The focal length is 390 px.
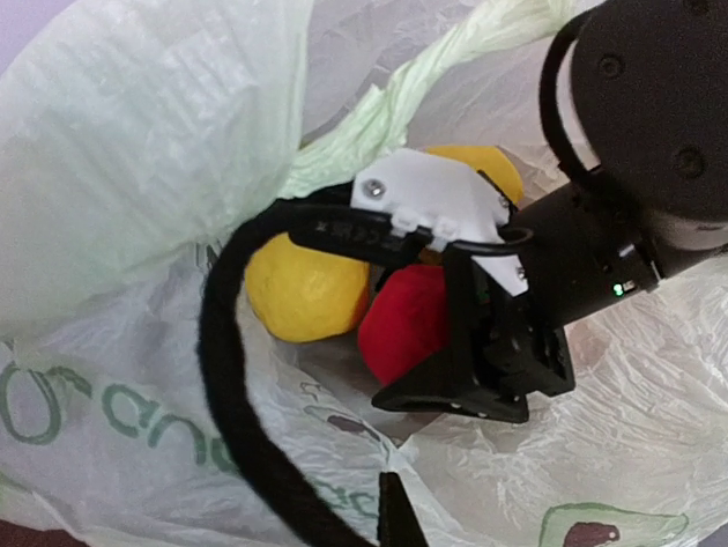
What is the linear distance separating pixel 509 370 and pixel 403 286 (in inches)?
2.82

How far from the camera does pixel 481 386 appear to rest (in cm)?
13.2

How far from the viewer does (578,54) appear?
0.067 metres

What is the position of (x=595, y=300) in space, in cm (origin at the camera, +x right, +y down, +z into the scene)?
(9.1, 1.0, 13.5)

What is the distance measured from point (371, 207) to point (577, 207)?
8.0 cm

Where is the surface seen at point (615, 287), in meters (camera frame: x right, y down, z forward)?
(0.097, 0.005, 0.128)

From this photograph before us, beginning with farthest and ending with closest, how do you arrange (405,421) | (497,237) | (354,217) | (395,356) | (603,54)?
(405,421) → (395,356) → (497,237) → (354,217) → (603,54)

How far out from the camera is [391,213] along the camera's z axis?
0.125m

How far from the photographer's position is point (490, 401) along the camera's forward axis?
14.0 centimetres

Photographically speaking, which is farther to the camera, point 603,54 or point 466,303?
point 466,303

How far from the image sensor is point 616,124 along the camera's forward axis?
63 mm

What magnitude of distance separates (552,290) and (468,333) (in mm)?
39

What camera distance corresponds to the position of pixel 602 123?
0.065m

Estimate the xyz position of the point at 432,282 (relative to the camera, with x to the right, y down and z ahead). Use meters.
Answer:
(0.033, 0.004, 0.186)

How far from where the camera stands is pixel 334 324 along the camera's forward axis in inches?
8.51

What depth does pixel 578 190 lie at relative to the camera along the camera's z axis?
0.135 m

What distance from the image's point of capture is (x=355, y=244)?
13.3 cm

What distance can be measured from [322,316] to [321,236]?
0.085m

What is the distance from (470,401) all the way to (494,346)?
2.4 cm

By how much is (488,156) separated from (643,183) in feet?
0.663

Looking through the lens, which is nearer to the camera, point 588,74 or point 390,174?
point 588,74

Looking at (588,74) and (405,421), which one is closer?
(588,74)

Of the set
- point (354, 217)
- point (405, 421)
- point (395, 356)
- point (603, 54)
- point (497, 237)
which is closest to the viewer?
point (603, 54)
